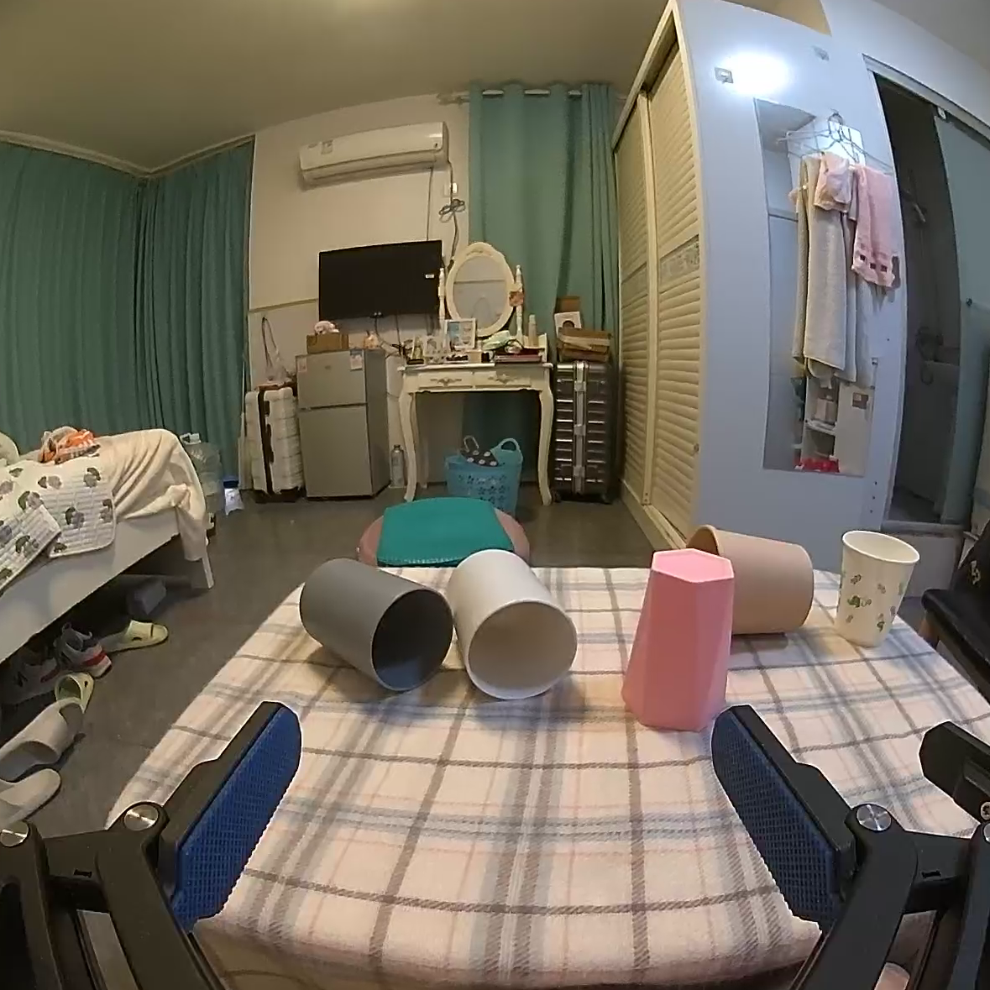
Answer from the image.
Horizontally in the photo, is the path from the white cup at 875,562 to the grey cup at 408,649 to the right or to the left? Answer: Left
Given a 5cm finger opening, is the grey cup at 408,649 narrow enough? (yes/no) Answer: No
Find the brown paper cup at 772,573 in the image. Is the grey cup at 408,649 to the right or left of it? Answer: Left
